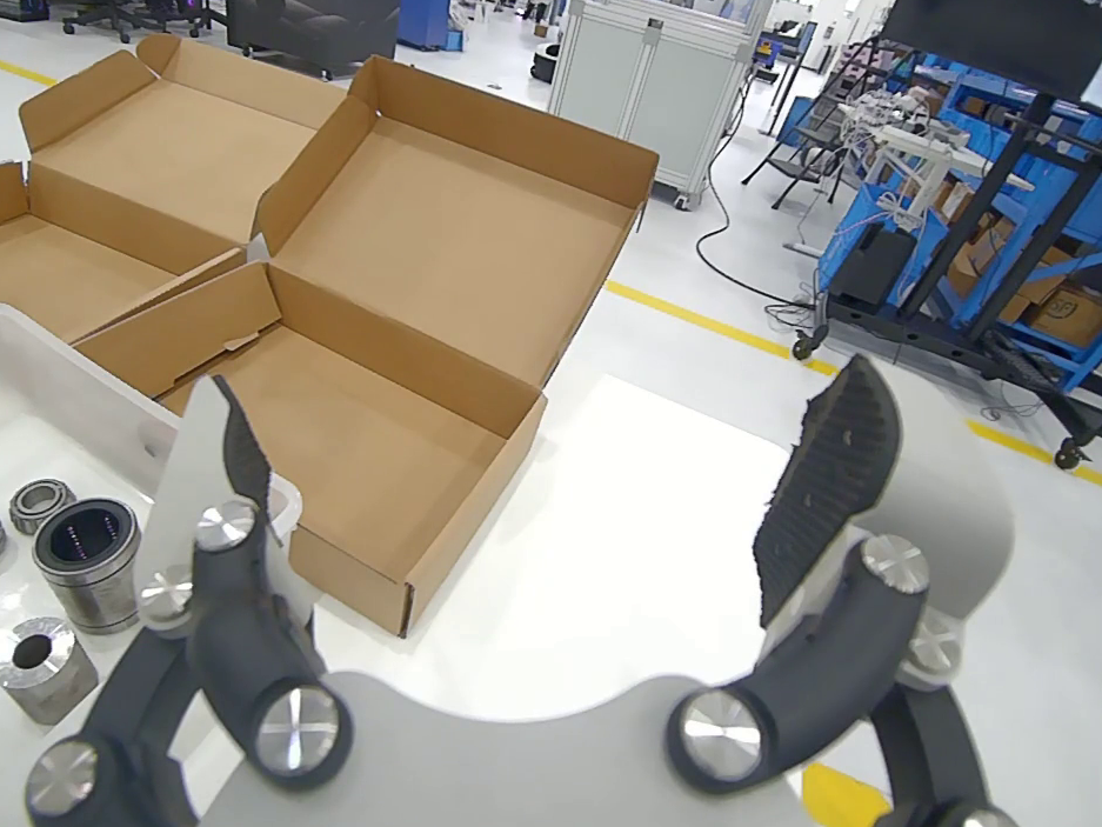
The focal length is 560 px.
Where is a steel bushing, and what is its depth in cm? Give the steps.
Position in the image: (86, 545)
Opposite edges: (86, 500), (86, 631)
Apparent size = 631 - 500 = 131 px
Physical size ≈ 7.6 cm
Depth = focal length · physical size / apparent size = 560 · 7.6 / 131 = 32.5 cm
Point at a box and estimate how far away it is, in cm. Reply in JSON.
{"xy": [180, 126], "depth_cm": 66.0}
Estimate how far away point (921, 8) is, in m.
1.493
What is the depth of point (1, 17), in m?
3.009
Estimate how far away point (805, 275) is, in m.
2.582
